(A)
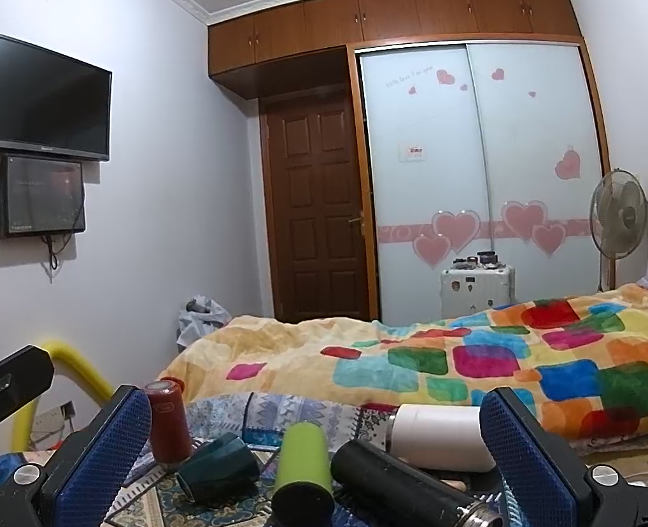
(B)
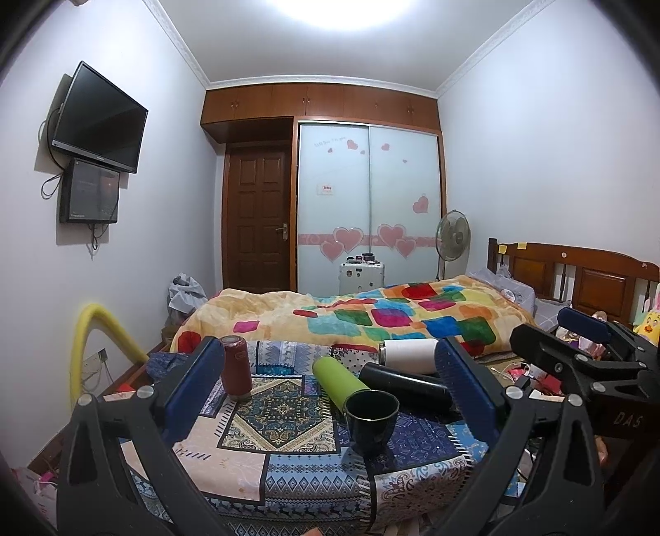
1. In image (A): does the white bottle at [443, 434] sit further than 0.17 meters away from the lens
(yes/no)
Yes.
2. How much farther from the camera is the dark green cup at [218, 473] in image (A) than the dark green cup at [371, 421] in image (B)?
0.14 meters.
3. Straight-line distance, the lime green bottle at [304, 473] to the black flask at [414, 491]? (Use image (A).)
0.12 meters.
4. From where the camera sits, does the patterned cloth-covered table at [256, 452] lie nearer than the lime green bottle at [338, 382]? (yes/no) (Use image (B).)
Yes.
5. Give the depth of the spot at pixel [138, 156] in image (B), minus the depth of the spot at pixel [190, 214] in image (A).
-1.18 meters.
